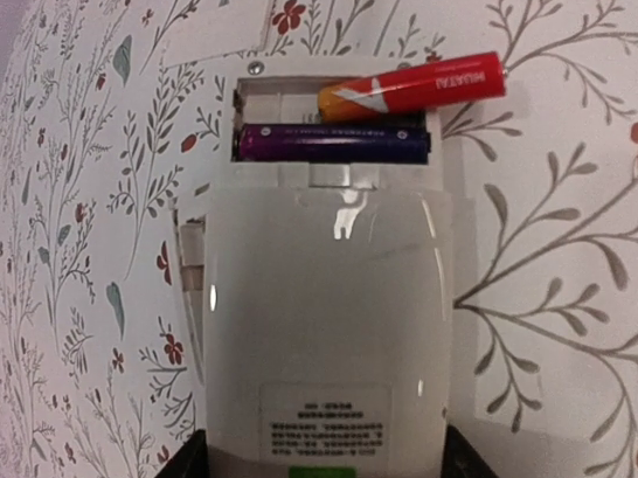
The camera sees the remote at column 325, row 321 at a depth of 8.1 centimeters.
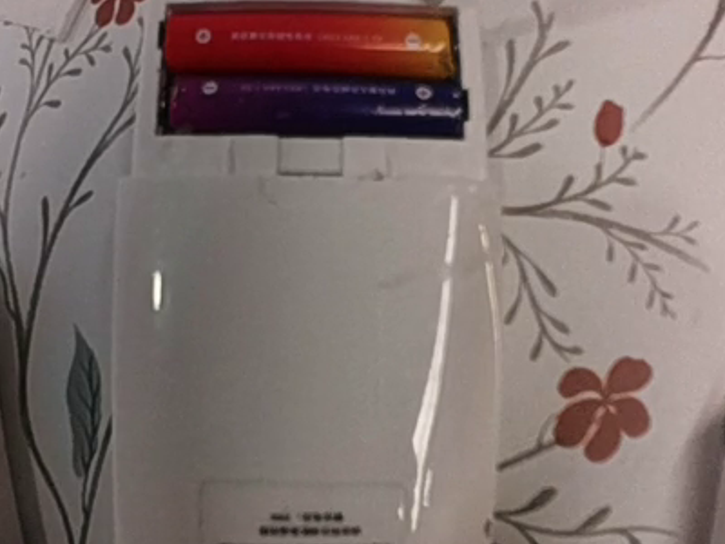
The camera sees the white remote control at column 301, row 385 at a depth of 8.0 centimeters.
